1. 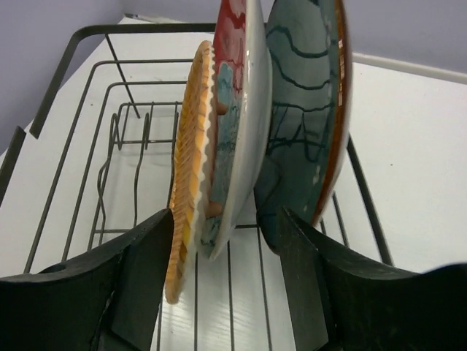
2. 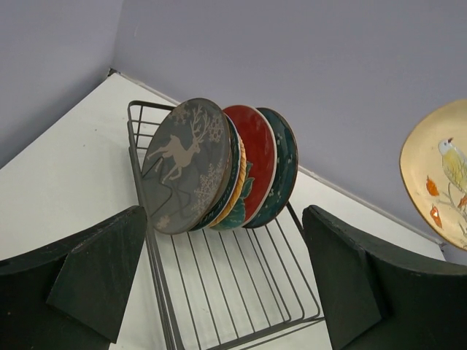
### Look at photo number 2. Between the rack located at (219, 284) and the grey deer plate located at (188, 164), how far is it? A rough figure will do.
200 millimetres

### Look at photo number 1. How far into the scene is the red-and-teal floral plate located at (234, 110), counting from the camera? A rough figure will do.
133 millimetres

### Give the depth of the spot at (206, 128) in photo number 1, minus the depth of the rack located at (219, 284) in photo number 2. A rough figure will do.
-328 millimetres

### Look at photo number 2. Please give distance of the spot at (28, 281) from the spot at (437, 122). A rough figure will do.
455 millimetres

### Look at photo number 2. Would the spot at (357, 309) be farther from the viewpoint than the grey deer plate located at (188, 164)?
no

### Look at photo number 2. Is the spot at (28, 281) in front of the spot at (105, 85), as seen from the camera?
yes

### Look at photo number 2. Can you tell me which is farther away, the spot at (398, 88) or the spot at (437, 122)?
the spot at (398, 88)

